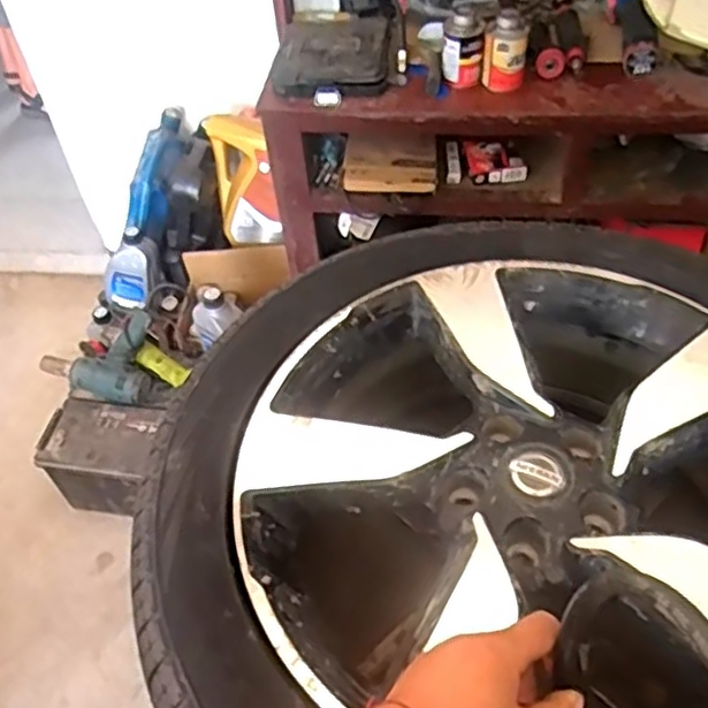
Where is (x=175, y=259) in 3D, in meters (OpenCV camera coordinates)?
(-0.421, -0.223, 1.751)

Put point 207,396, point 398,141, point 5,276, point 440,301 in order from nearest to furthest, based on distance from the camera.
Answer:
1. point 207,396
2. point 440,301
3. point 398,141
4. point 5,276

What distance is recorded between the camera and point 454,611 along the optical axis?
526 mm

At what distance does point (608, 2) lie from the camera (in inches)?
50.01

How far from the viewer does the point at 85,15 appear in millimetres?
1760

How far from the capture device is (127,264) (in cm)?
164.8

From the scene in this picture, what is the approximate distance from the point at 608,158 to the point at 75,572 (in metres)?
1.312

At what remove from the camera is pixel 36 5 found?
5.666 ft

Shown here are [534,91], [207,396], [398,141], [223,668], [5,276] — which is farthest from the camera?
[5,276]

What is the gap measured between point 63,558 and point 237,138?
0.959m

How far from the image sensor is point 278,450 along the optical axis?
2.062 ft

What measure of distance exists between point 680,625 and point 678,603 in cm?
1.1

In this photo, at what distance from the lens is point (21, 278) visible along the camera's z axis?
2174mm

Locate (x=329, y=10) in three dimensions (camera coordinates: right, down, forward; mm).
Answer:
(-44, -623, 1352)

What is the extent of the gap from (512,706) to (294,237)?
1.097 metres

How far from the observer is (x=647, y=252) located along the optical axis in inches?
30.04

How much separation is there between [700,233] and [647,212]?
0.255 metres

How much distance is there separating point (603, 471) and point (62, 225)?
204.9 cm

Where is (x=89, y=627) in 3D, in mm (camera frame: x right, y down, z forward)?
(-541, 560, 1510)

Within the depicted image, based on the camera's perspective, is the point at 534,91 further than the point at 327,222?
No

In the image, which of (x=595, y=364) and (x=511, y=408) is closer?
(x=511, y=408)

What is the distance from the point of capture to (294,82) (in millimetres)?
1204
